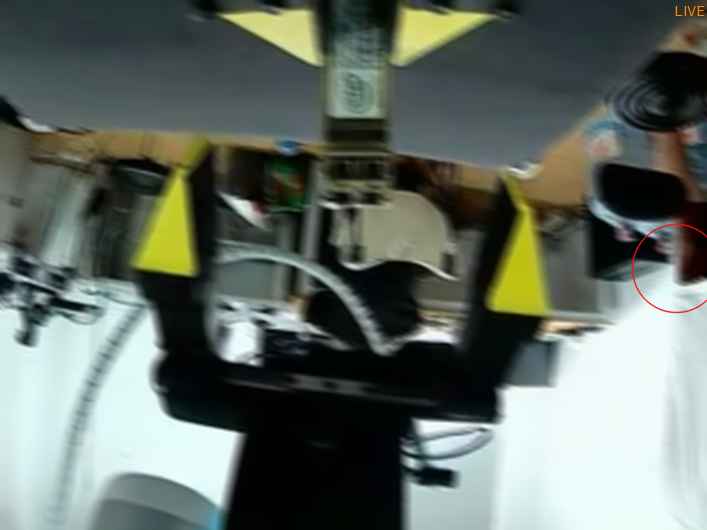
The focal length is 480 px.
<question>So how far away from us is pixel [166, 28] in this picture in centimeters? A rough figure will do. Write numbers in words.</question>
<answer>Thirty-six centimetres.</answer>
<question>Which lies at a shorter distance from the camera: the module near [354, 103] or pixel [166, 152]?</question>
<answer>The module near [354, 103].</answer>
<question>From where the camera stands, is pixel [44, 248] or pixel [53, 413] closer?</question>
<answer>Pixel [44, 248].</answer>
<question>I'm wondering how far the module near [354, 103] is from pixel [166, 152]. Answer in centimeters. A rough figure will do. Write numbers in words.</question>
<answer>Two hundred fifty-nine centimetres.</answer>
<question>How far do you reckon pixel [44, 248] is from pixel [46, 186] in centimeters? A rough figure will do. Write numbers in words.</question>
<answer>Fifty-four centimetres.</answer>
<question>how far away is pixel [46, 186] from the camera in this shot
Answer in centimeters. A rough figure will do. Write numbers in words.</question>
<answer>Two hundred thirty-seven centimetres.</answer>
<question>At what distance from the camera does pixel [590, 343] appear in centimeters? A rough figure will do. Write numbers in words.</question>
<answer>Two hundred sixty-nine centimetres.</answer>
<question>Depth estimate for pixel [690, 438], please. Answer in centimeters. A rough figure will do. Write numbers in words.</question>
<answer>Ninety-five centimetres.</answer>
